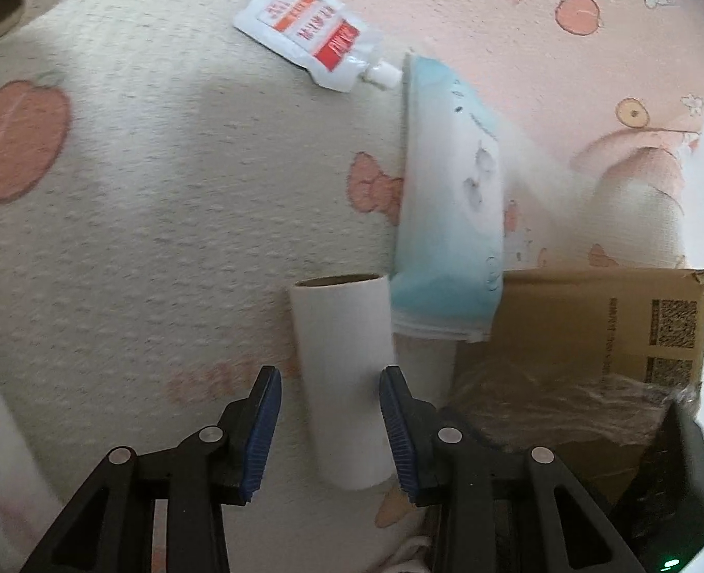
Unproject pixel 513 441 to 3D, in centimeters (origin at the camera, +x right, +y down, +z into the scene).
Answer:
(11.5, 10.8, 18.4)

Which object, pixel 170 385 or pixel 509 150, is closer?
pixel 170 385

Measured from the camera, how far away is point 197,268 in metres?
0.125

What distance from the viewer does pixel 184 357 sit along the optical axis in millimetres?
123

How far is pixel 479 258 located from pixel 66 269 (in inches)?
8.11

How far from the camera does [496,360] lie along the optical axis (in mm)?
211

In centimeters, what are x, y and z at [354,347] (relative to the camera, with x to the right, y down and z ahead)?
(0.1, 2.4, 12.2)

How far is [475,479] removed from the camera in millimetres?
61

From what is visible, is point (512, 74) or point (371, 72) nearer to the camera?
point (371, 72)

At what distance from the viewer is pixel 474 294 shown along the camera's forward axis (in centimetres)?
17.8

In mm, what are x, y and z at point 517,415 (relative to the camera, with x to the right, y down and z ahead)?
(117, 89, 187)

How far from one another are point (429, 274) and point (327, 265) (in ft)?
0.177

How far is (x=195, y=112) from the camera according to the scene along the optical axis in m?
0.114

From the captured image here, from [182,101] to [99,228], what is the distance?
0.066 m

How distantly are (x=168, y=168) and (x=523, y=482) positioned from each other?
0.166m

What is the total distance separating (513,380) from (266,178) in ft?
0.666

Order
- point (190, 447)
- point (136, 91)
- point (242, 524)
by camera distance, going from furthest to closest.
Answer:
1. point (242, 524)
2. point (136, 91)
3. point (190, 447)

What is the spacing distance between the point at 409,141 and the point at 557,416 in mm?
203

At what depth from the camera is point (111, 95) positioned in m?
0.086

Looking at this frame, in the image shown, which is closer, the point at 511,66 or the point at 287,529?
the point at 287,529

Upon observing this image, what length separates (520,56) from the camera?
22.9 cm

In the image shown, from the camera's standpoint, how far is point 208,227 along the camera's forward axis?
0.414ft

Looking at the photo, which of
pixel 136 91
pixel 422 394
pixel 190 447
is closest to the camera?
pixel 190 447
